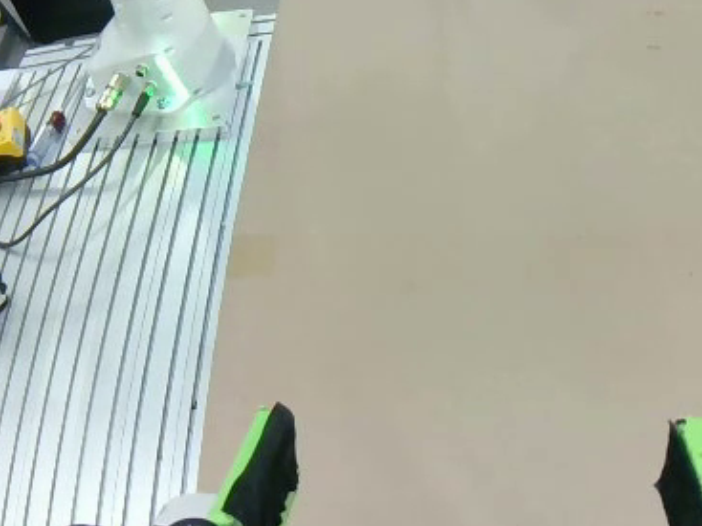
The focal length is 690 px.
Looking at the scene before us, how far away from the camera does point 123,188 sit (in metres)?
0.835

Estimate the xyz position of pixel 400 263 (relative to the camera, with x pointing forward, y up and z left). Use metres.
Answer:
(0.552, 0.000, -0.039)

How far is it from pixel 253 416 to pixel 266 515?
0.399 m

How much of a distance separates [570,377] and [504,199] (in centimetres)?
16.5

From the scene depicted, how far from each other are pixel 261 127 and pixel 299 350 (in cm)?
24.2

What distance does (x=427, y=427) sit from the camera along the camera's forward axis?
0.478 metres

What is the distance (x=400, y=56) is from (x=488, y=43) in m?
0.091

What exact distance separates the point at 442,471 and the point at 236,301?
0.216 meters

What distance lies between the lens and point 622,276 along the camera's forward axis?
507 millimetres

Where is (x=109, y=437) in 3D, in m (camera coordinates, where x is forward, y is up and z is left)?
(0.663, -0.178, 0.247)

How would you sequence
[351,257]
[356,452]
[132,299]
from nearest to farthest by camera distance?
[356,452] → [351,257] → [132,299]

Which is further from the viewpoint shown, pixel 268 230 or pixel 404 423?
pixel 268 230

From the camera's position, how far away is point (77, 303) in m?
0.757

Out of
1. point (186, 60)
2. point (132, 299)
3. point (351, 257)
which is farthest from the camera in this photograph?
point (186, 60)

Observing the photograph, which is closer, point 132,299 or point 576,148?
point 576,148

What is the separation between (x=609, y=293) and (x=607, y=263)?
0.028m

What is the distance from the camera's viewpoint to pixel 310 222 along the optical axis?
590 millimetres

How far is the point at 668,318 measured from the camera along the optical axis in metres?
0.480

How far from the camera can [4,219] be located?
84.3 cm

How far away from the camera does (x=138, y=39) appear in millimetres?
814

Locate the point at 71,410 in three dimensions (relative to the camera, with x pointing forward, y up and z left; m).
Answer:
(0.686, -0.158, 0.298)

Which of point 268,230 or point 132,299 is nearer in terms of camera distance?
point 268,230

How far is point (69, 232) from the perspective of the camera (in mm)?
812
